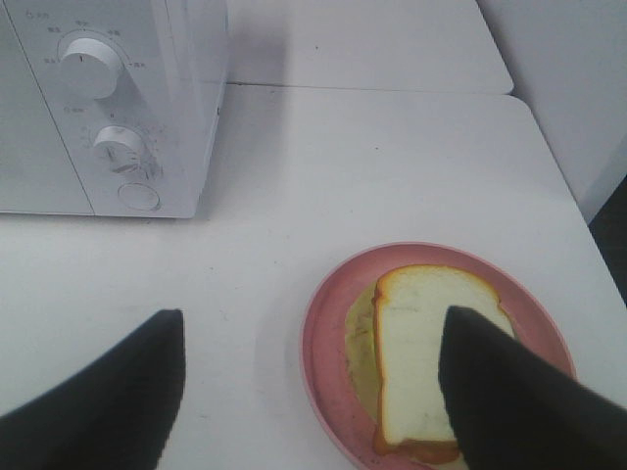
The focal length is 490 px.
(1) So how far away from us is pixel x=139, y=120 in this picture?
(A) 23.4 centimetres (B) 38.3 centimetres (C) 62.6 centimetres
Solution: (B)
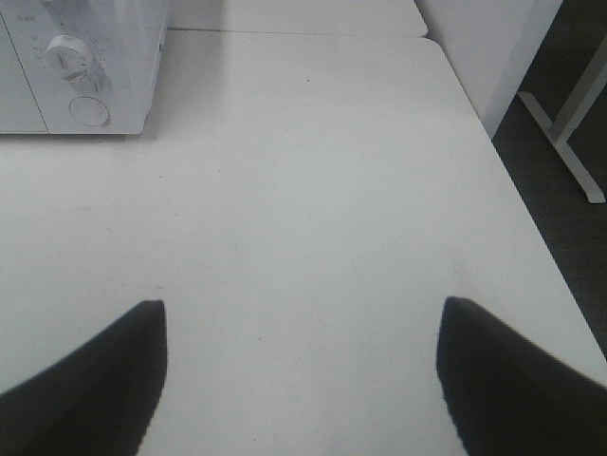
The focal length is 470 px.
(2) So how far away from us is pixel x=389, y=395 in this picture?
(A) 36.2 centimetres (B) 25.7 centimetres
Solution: (A)
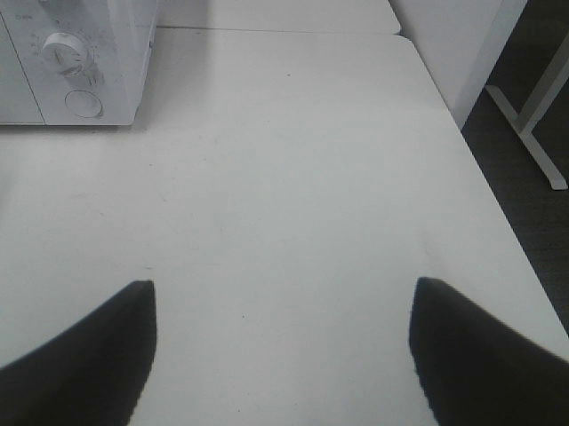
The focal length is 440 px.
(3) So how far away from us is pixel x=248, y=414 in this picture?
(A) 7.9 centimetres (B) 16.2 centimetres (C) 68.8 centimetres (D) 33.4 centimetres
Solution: (D)
